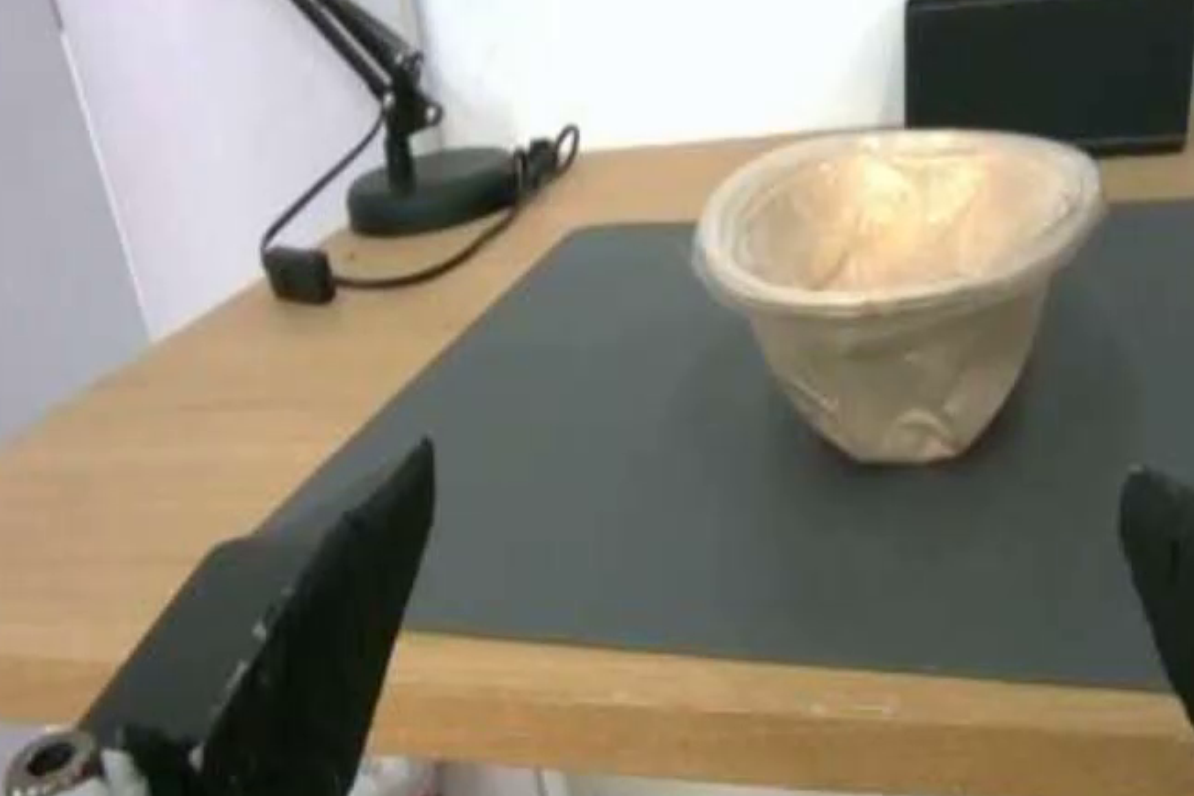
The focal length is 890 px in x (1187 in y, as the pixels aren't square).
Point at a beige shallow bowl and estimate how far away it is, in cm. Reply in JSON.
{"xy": [917, 325], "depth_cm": 27.2}
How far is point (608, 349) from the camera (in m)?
0.472
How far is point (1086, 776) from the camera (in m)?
0.243
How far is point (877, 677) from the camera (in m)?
0.261
